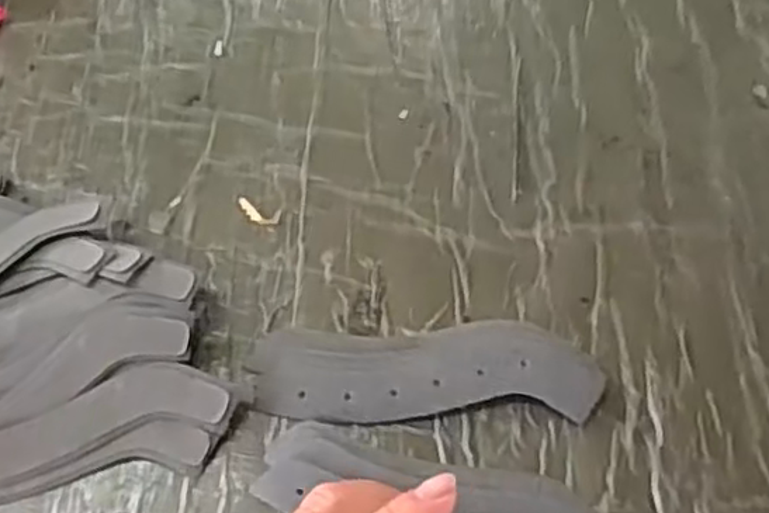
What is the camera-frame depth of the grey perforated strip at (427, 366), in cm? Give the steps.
Edges: (252, 375), (602, 371)
True span parallel to the image plane: about 17.8 cm
Apparent span = sqrt((602 - 252)^2 + (375 - 371)^2) = 350 px
Focal length: about 850 px
Depth = focal length * true span / apparent span = 850 * 17.8 / 350 = 43.2 cm
